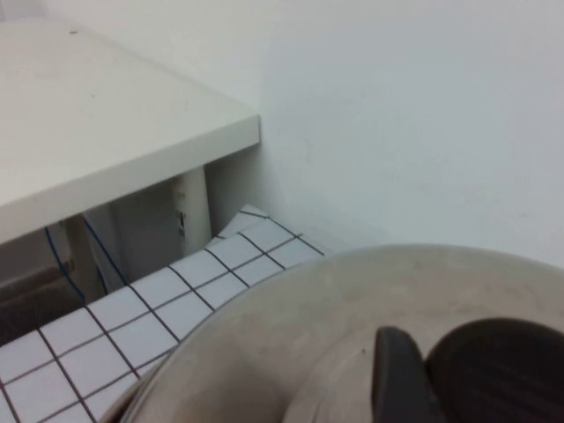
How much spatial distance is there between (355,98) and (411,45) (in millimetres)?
71

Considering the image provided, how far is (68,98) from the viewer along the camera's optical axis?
1.923 feet

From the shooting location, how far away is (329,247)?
539mm

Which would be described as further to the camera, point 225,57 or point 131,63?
point 131,63

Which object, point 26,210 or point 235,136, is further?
point 235,136

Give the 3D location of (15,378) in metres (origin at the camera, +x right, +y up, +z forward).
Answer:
(-0.191, -0.112, 0.389)

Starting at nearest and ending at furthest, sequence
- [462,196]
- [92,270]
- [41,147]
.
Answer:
[462,196] < [41,147] < [92,270]

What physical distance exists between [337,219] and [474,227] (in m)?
0.147

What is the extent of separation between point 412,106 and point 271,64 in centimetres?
16.1

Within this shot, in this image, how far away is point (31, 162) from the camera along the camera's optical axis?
0.473m

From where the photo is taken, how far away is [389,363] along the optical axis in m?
0.097

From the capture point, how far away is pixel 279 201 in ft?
1.897

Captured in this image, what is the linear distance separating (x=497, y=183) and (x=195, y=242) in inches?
13.88

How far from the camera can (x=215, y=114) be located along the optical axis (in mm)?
548

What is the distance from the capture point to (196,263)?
49.3 centimetres

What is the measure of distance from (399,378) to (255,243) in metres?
0.428

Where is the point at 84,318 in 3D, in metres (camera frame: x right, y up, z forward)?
(-0.157, -0.077, 0.431)

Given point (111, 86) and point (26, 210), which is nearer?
point (26, 210)

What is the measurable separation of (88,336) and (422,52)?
0.325 metres

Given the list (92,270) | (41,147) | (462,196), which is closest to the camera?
(462,196)

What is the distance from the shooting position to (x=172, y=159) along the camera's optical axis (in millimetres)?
506

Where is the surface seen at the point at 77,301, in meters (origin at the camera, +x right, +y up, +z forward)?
(-0.478, -0.185, 1.266)

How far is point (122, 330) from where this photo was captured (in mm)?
423
